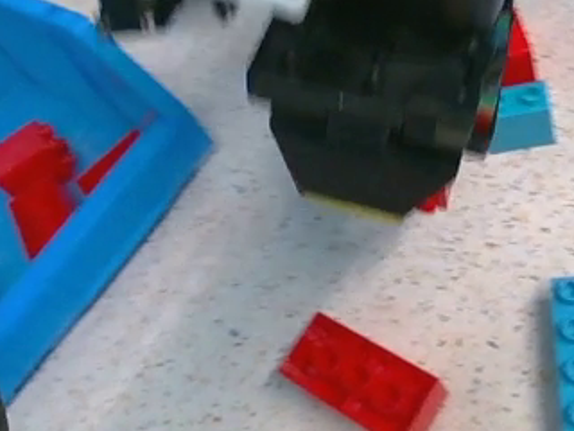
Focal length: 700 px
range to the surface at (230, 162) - 41.1 cm.
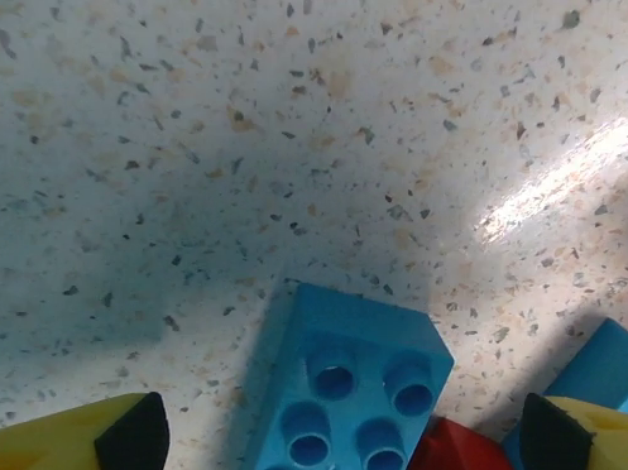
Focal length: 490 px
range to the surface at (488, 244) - 10.9 cm.
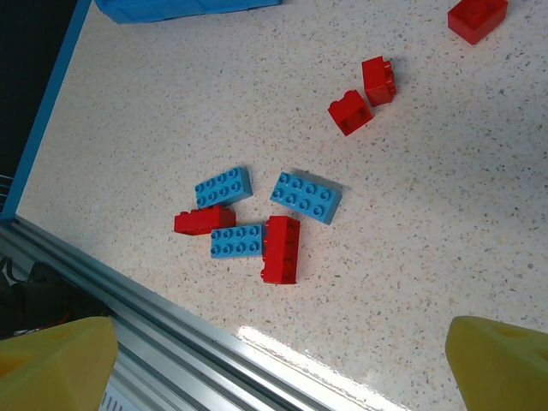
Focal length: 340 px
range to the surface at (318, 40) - 37.5 cm.
